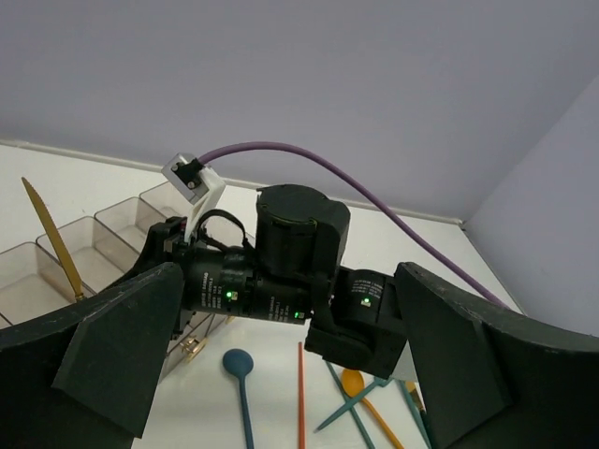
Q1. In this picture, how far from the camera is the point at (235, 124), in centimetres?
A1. 72.2

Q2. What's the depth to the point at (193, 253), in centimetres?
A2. 30.3

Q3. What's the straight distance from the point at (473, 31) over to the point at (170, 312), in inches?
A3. 30.6

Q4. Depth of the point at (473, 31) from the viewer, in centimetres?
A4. 68.5

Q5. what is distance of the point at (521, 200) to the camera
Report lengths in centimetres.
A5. 94.5

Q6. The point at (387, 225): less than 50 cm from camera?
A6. No

